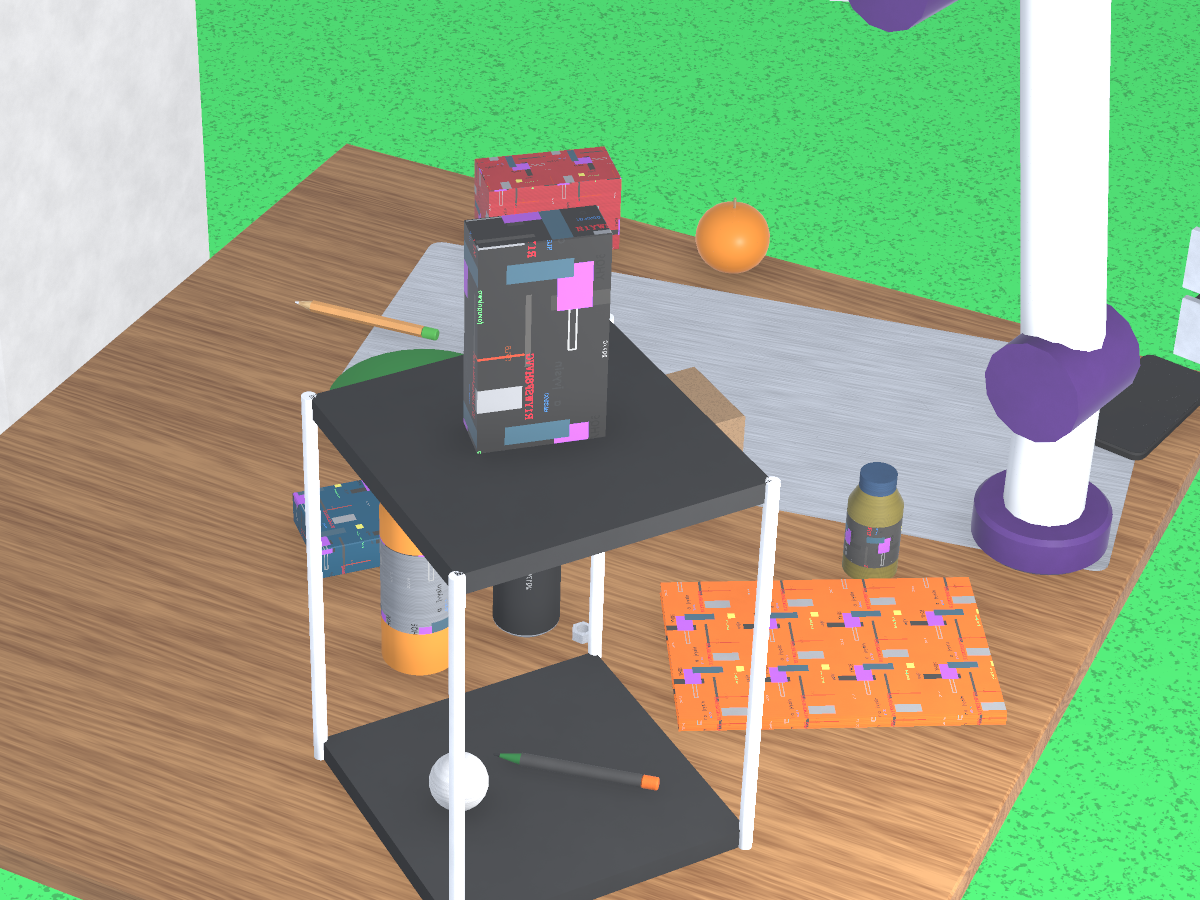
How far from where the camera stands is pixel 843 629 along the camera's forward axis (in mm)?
2265

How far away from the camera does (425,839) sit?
204.4cm

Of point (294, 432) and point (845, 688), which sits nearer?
point (845, 688)

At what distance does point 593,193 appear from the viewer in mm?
2712

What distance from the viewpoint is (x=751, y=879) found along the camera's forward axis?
204.3cm

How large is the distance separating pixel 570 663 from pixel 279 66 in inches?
115.55

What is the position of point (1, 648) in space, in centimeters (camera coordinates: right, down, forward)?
(-46.4, 15.4, 223.3)

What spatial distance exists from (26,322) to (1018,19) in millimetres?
2151

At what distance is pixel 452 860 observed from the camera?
6.318 feet

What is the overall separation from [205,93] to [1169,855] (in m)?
2.283

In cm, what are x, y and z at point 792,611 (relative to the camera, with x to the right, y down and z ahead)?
(15.2, 12.8, 228.2)

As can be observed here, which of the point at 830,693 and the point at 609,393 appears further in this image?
the point at 830,693

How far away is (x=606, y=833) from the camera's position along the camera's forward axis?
205.4 centimetres

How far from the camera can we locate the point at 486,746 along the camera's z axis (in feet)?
6.984

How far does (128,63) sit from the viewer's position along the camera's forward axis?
3.868 meters

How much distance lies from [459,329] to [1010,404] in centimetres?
57.4

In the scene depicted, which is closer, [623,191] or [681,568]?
[681,568]
